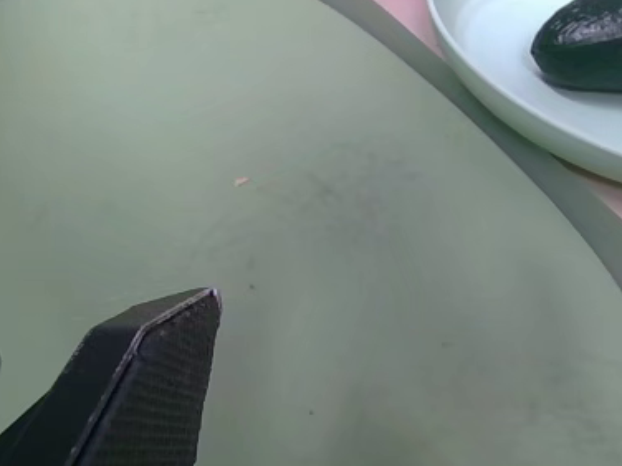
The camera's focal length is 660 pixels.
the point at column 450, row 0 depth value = 293 mm
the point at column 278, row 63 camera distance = 263 mm
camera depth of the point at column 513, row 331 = 185 mm
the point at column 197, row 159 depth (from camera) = 226 mm
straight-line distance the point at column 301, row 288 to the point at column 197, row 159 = 64 mm
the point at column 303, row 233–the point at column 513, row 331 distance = 71 mm
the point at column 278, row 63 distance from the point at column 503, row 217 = 109 mm
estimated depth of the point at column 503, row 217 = 216 mm
